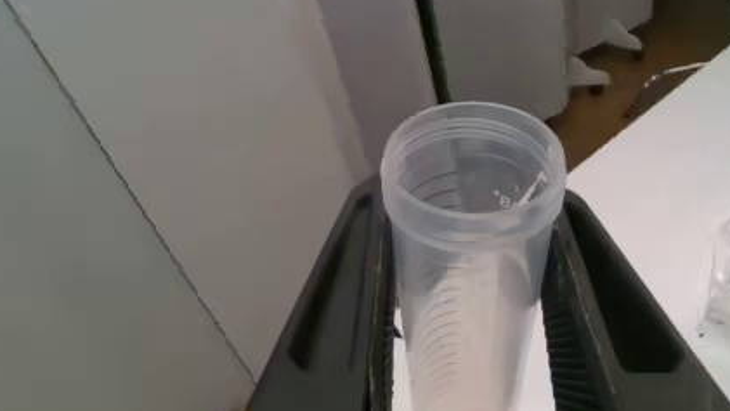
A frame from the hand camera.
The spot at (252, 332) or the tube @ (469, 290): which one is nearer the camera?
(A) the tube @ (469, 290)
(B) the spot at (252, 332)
(A)
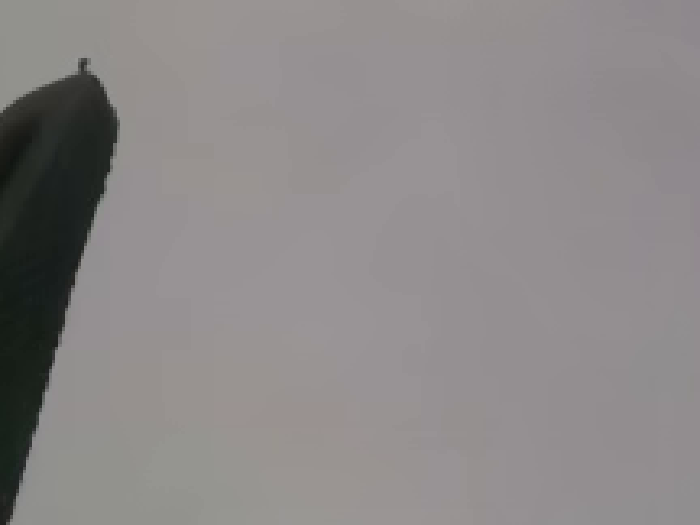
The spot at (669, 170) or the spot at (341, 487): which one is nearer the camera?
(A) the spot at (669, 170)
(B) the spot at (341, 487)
(B)
